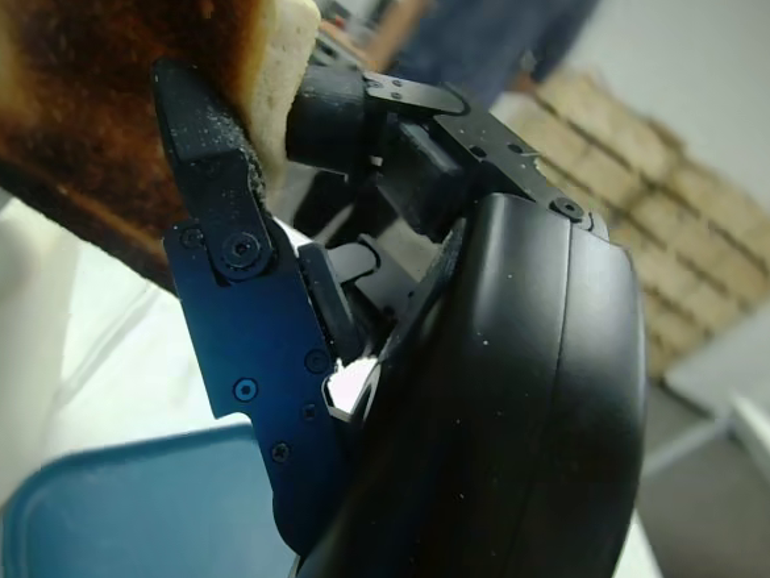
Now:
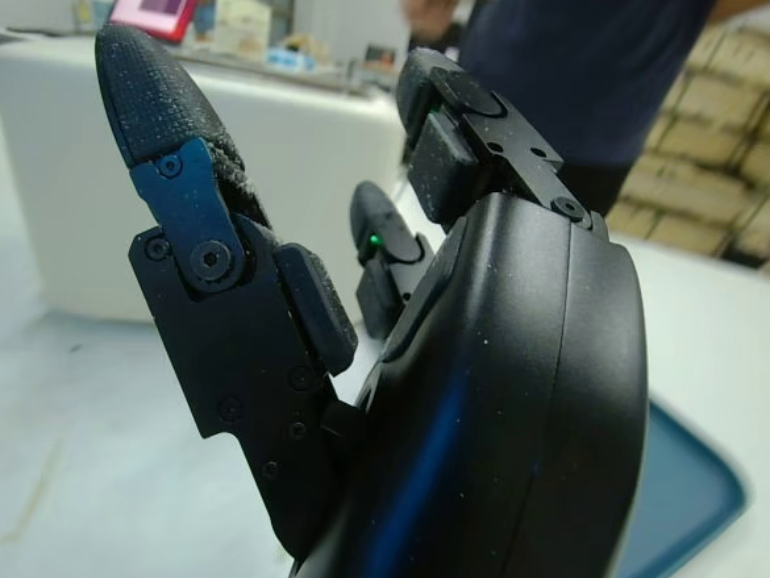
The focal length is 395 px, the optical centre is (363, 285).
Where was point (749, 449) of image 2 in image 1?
out of view
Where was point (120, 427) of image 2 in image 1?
out of view
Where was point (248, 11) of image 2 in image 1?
out of view
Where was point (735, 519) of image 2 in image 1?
out of view
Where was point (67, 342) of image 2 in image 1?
out of view
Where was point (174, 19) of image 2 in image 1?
out of view
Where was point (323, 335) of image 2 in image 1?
on the gripper
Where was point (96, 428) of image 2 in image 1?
out of view
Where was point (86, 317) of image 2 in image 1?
out of view
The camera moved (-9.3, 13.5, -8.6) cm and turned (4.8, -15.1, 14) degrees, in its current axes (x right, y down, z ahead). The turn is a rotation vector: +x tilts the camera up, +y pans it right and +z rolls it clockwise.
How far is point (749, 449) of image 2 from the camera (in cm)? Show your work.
Match in image 1: out of view, so can't triangulate
Depth ≈ 28.1 cm
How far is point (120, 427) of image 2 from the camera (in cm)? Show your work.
Match in image 1: out of view, so can't triangulate
Depth ≈ 23.1 cm
